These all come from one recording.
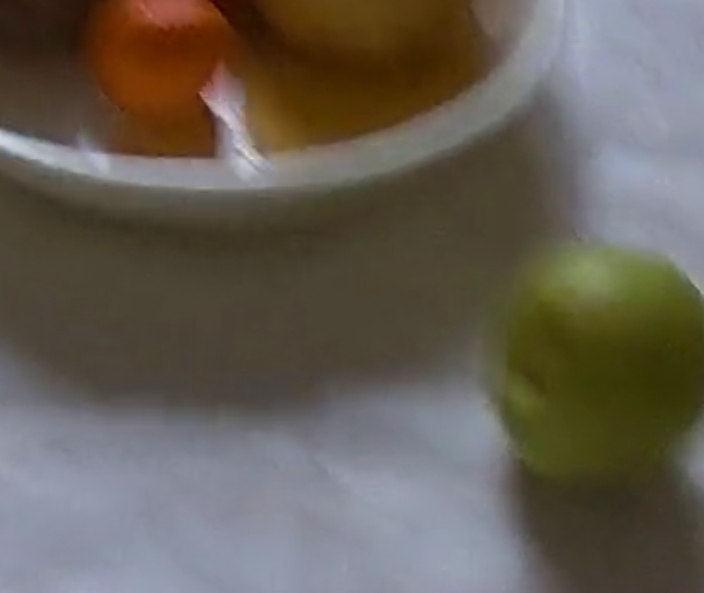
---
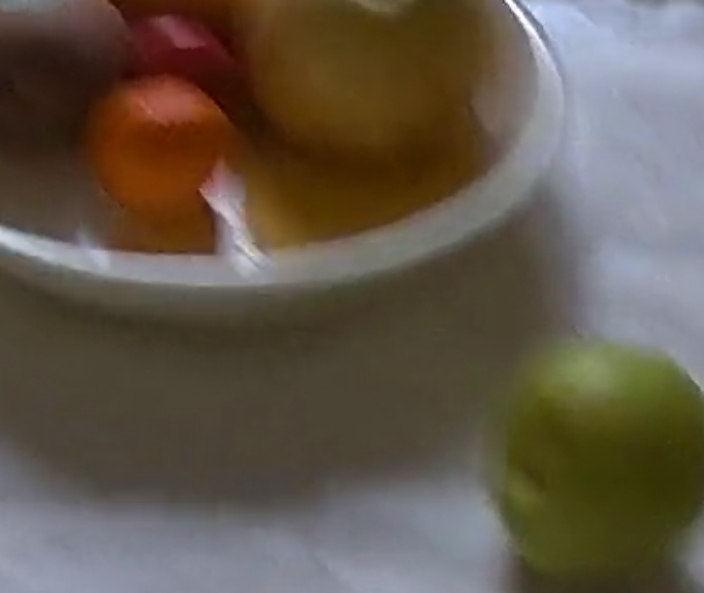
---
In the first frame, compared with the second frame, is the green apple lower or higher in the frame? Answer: higher
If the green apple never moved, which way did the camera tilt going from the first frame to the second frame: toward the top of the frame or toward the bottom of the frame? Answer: toward the top of the frame
